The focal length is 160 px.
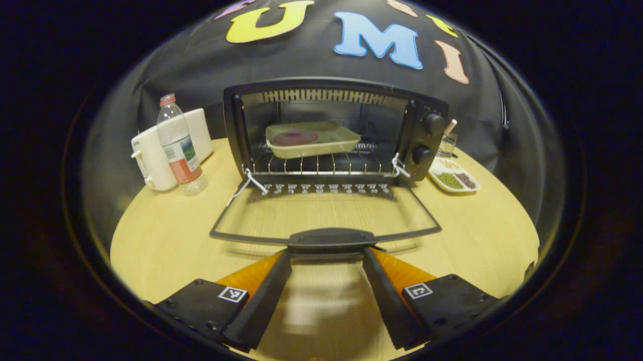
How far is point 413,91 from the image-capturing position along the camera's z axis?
0.17m

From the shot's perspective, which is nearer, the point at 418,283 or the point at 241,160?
the point at 418,283

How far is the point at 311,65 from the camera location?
398 mm

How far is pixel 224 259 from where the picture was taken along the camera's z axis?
0.16 m

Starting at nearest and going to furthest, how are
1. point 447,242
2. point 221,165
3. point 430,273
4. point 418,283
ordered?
point 418,283, point 430,273, point 447,242, point 221,165

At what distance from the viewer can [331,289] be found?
0.14 metres

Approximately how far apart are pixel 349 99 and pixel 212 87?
0.55m

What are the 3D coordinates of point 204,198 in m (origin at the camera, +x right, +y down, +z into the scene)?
(-0.247, 0.033, 0.276)

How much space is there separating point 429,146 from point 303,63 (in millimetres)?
488

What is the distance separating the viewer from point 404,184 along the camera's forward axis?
270 mm

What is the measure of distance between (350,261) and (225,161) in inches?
16.66

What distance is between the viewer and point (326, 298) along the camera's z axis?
0.412 feet

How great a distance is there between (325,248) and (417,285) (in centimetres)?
9.4

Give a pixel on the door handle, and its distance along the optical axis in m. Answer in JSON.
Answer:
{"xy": [326, 239], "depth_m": 0.145}

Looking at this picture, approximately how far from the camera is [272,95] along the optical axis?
18.6 cm

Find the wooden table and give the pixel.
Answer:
[166,240]

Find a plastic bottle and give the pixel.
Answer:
[177,143]

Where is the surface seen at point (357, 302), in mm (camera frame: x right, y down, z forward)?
(37, 137, 119)

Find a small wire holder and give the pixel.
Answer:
(445, 144)

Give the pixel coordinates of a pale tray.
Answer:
(312, 139)

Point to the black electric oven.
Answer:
(331,130)

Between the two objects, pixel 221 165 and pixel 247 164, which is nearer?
pixel 247 164

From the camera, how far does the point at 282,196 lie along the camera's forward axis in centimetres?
26.2
